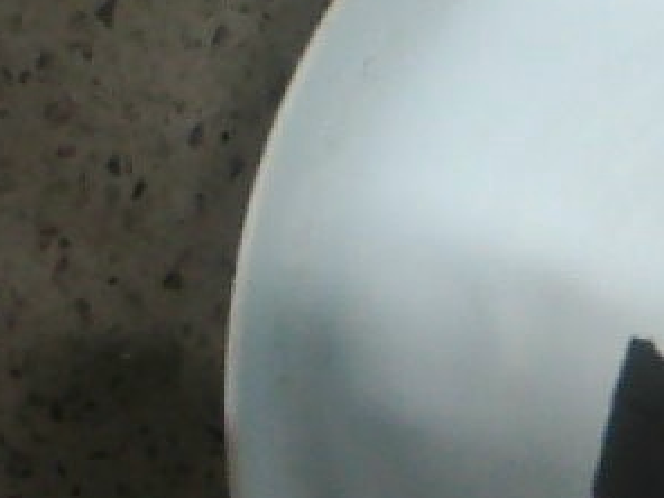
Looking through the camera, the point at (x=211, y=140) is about 15.6 centimetres away.
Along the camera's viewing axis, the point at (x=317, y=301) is 14.9 centimetres out.
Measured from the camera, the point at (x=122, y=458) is 14.9 centimetres away.
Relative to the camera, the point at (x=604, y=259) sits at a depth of 16.8 centimetres.
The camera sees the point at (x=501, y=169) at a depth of 16.4 centimetres.
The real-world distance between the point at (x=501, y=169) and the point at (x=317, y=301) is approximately 3.7 centimetres.
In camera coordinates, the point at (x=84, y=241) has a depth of 15.0 centimetres.
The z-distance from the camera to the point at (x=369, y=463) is 15.8 centimetres.
